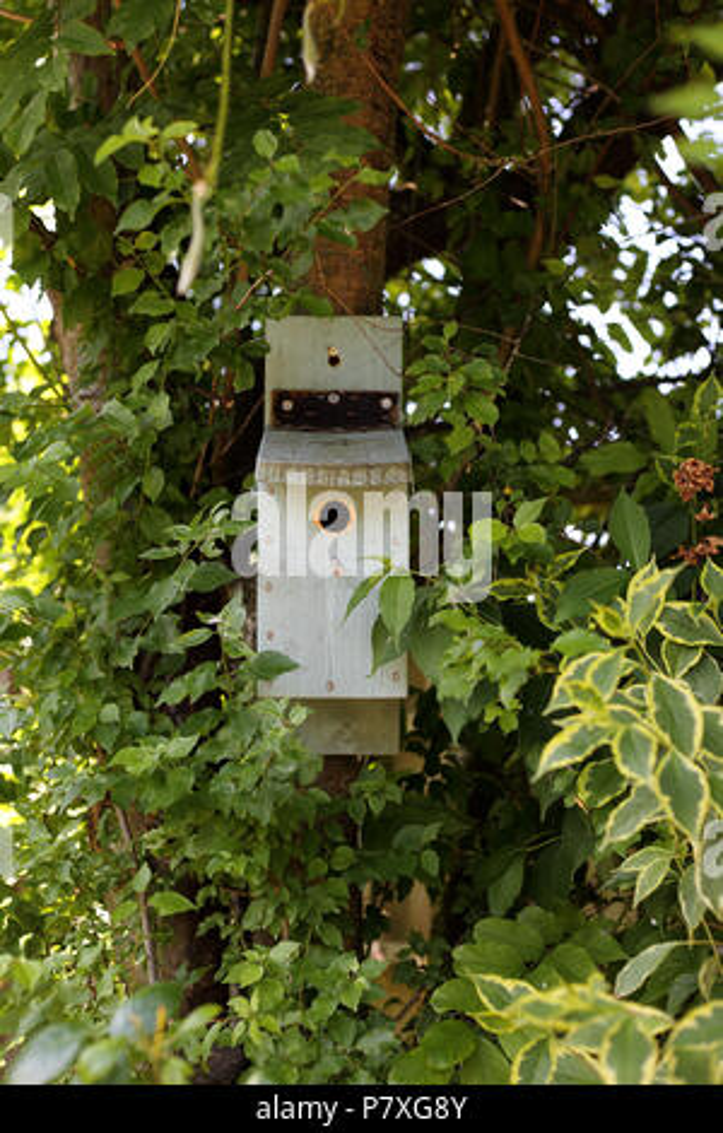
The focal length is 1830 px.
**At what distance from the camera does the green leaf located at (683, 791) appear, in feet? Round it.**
5 feet

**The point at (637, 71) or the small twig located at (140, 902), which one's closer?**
the small twig located at (140, 902)

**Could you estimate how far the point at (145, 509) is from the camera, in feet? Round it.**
6 feet

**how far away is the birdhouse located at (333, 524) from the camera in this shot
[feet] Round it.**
6 feet

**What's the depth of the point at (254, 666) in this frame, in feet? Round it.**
6 feet

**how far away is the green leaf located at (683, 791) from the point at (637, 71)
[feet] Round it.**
4 feet

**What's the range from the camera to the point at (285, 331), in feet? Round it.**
6 feet

